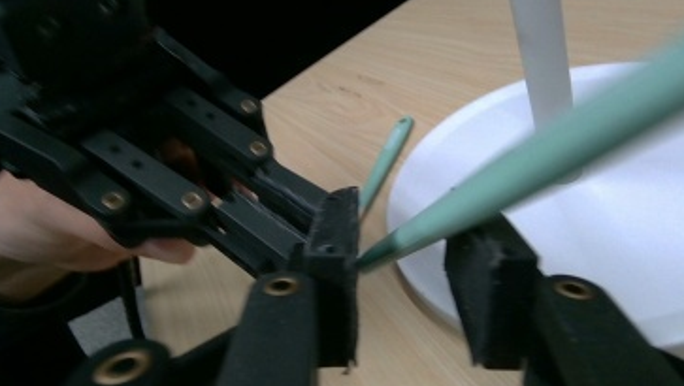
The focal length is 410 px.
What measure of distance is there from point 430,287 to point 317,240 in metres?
0.139

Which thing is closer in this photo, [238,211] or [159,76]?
[238,211]

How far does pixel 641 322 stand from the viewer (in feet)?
0.499

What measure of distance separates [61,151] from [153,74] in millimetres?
45

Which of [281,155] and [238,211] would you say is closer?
[238,211]

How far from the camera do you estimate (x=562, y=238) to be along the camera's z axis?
7.59 inches

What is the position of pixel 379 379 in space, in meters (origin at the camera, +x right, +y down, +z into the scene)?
(0.018, 0.089, 0.195)

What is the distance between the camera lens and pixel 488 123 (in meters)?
0.278

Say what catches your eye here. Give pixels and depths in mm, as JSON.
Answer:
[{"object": "green handle", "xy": [568, 134], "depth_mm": 50}]

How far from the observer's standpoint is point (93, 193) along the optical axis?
0.138 m

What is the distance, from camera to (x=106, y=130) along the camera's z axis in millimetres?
152

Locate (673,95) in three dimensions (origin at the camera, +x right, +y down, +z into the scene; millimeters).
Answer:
(34, -10, 40)

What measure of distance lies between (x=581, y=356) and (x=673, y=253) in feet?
0.511

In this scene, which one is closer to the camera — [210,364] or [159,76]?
[210,364]

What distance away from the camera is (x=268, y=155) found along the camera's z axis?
156mm

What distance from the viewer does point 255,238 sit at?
0.435 feet

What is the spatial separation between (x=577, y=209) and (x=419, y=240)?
15.6 centimetres

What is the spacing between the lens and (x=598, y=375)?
49 millimetres
